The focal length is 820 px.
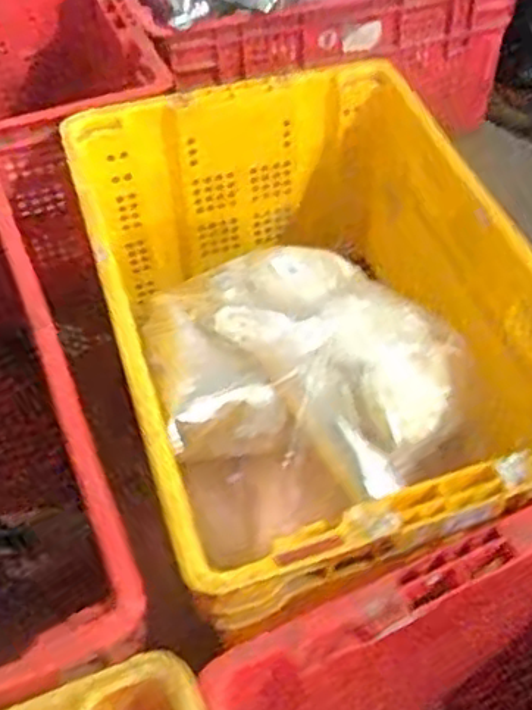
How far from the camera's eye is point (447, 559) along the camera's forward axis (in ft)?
1.945

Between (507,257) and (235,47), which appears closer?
(507,257)

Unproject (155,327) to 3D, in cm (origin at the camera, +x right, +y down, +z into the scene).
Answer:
(-11.3, -2.9, 85.8)

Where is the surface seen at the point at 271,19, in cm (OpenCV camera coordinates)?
(0.8, -45.1, 109.3)

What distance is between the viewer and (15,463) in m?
0.889

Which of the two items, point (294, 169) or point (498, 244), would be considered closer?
point (498, 244)

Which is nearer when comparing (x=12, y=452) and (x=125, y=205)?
(x=12, y=452)

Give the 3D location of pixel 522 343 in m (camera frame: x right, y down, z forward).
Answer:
(0.258, -0.012, 0.804)

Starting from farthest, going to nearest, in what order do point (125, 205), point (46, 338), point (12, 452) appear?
1. point (125, 205)
2. point (12, 452)
3. point (46, 338)

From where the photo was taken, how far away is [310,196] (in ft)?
3.488

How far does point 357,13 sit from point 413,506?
79.2 cm

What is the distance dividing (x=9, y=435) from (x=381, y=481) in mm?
397

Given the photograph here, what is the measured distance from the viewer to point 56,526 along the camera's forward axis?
0.879 m

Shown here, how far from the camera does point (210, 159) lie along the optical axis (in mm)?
999

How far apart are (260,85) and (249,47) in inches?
6.97

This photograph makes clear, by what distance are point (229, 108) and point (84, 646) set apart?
2.070 feet

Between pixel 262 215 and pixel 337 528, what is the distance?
56.7cm

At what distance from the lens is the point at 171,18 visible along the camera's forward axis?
1054mm

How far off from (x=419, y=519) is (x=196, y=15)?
0.744m

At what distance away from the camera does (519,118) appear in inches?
55.31

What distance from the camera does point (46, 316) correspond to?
29.00 inches

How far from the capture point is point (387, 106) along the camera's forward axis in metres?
0.962

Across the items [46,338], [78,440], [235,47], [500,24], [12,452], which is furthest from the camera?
[500,24]
